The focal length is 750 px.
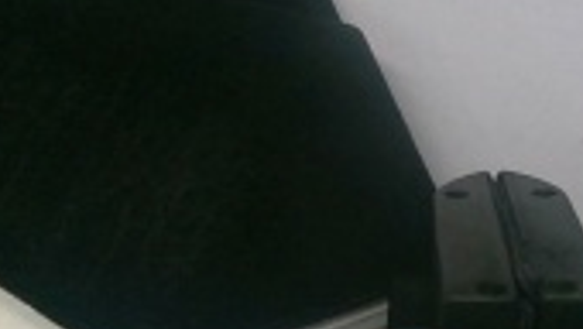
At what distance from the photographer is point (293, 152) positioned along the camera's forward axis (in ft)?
0.406

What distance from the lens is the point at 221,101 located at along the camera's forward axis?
0.132 meters

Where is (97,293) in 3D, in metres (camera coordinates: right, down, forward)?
(-0.028, 0.019, 0.116)

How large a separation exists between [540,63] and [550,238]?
6.3 cm

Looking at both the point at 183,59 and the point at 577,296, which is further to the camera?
the point at 183,59

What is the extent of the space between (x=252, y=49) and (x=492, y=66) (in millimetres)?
44

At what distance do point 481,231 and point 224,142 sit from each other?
56 mm

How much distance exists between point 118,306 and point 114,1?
6.2 cm

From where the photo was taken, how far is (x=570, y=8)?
0.139 metres

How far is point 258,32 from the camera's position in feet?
0.455

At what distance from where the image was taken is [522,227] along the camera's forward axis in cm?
8.2

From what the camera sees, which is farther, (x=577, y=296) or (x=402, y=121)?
(x=402, y=121)

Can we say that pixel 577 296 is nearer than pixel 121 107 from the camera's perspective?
Yes

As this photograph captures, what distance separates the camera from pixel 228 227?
118mm

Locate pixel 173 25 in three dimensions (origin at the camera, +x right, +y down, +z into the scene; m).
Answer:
(-0.021, -0.025, 0.143)

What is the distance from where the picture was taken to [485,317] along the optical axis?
71 millimetres

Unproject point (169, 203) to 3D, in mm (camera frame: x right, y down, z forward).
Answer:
(-18, 6, 122)

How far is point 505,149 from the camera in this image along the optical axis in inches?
4.92

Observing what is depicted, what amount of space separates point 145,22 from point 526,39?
0.071 m

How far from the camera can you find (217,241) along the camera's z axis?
0.117m

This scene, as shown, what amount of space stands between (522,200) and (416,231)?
0.014m
